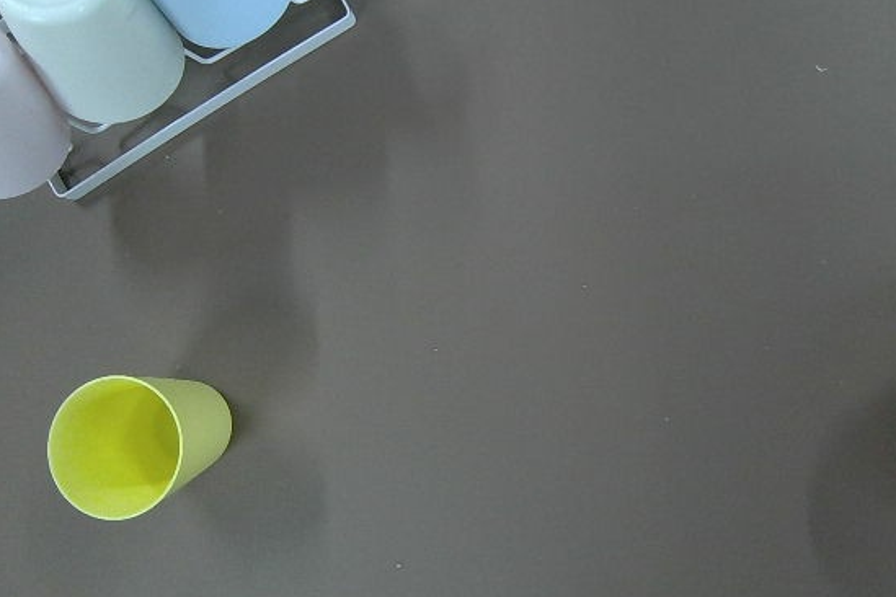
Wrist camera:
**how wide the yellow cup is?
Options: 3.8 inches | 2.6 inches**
3.8 inches

